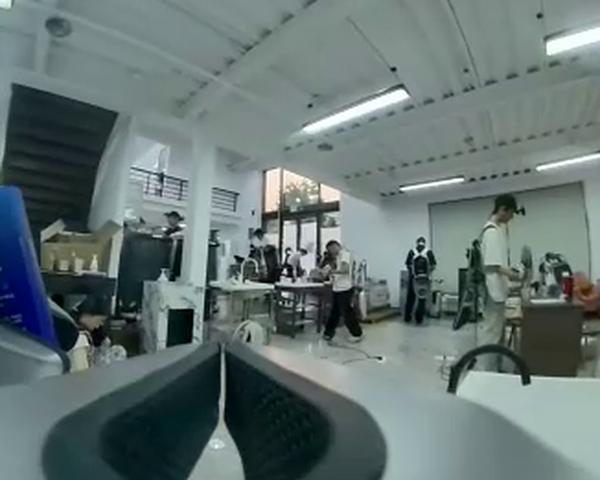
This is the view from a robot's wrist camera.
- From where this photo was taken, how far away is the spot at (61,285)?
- 1.68 m
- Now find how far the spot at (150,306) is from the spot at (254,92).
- 2.58 m
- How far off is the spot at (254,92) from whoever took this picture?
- 2.84 m
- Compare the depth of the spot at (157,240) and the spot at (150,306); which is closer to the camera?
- the spot at (150,306)
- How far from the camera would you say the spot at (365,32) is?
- 2.04 m
